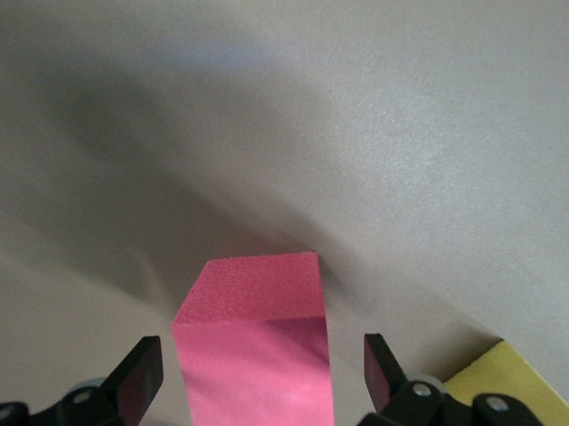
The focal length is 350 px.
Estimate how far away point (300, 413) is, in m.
0.137
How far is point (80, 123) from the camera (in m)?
0.166
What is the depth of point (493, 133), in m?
0.162
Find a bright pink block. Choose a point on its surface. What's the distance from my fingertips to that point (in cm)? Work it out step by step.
Where the fingertips would meet: at (264, 339), depth ≈ 16.4 cm
Bright pink block: at (250, 324), depth ≈ 12.7 cm
Forward = object depth - fingertip depth = 12.7 - 16.4 = -3.7 cm
Right of the fingertips ≈ -0.3 cm
Down from the fingertips ≈ -1.9 cm
Distance = sqrt(forward^2 + right^2 + down^2) = sqrt((-3.7)^2 + (-0.3)^2 + (-1.9)^2) = 4.2 cm
